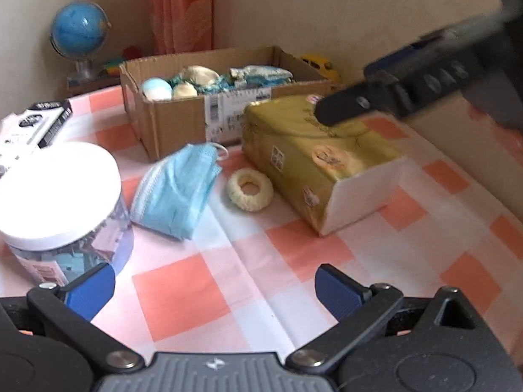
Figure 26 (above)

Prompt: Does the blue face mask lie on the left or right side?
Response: left

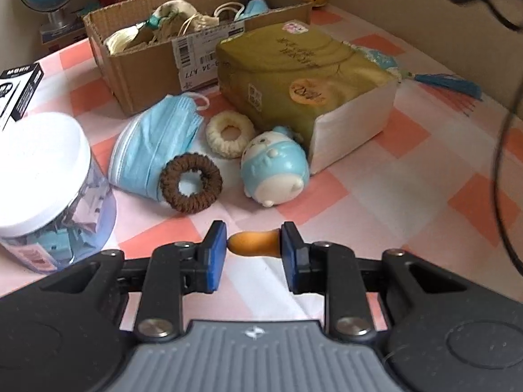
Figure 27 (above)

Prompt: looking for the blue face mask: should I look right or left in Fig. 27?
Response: left

